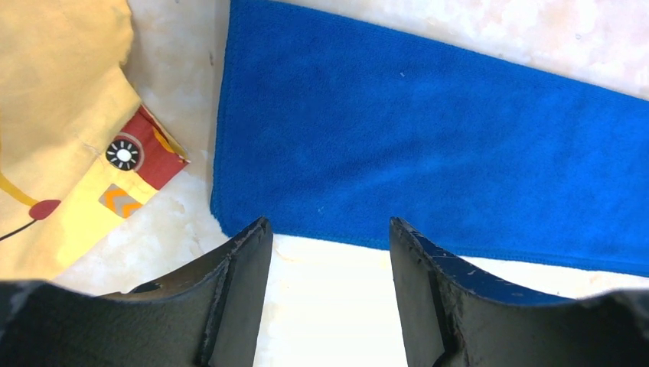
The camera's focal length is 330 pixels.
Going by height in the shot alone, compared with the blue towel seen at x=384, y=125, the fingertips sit lower.
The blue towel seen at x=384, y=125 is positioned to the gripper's right.
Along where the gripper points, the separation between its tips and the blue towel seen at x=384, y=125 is 9.4 centimetres.
